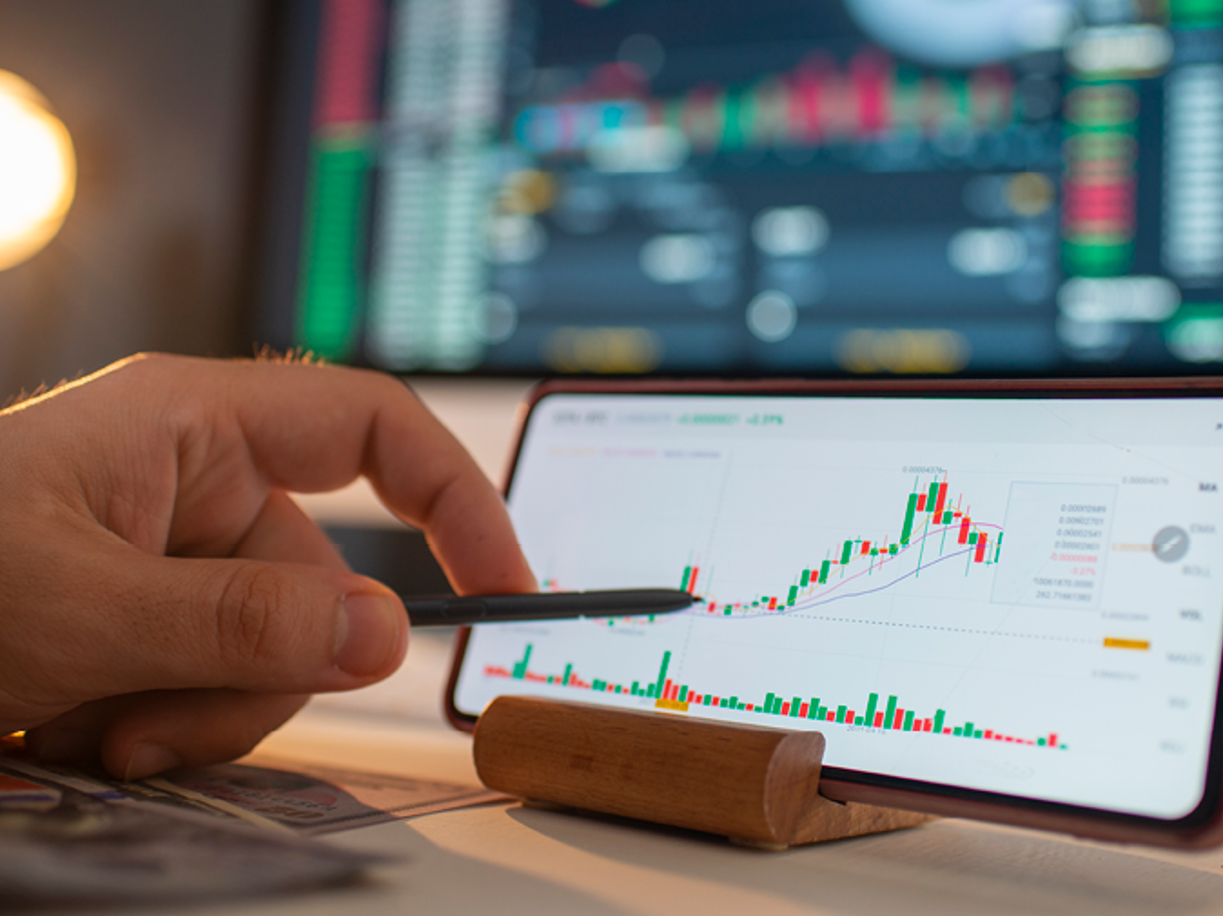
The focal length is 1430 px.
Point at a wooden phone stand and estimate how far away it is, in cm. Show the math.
Pixel: (668, 773)
Edges: (476, 733), (926, 820)
Apparent span = √((926 − 476)² + (820 − 733)²) = 458 px
True span ≈ 9.0 cm
Distance from the camera = focal length × true span / apparent span = 1430 × 9.0 / 458 = 28.1 cm
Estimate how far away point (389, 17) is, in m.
0.64
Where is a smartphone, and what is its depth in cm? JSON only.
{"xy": [926, 583], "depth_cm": 29.1}
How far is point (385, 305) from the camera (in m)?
0.62
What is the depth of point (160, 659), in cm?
28.1
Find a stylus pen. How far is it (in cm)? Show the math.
Pixel: (541, 606)
Edges: (407, 610), (697, 599)
Apparent span = √((697 − 407)² + (610 − 599)²) = 290 px
True span ≈ 6.3 cm
Distance from the camera = focal length × true span / apparent span = 1430 × 6.3 / 290 = 31.1 cm
